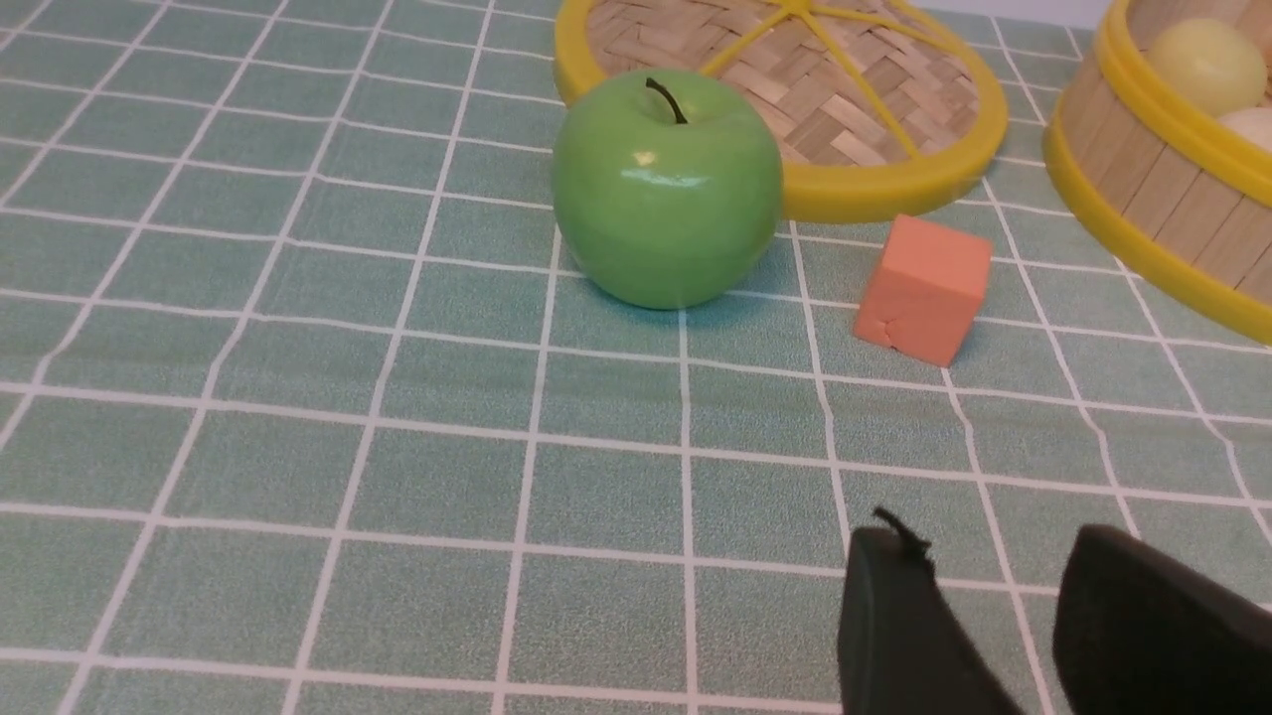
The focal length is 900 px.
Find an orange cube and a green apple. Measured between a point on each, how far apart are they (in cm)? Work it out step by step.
Orange cube: at (929, 281), depth ≈ 30.8 cm
Green apple: at (664, 152), depth ≈ 28.1 cm
Offset in the image plane ≈ 9.9 cm
Depth offset = 30.8 − 28.1 = 2.7 cm
Distance = √(offset in the image plane² + depth offset²) = √(9.9² + 2.7²) = 10.3 cm
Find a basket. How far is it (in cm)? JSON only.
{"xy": [1164, 180], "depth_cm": 36.6}
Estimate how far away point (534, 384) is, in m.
0.290
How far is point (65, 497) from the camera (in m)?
0.235
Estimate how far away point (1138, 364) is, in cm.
34.6
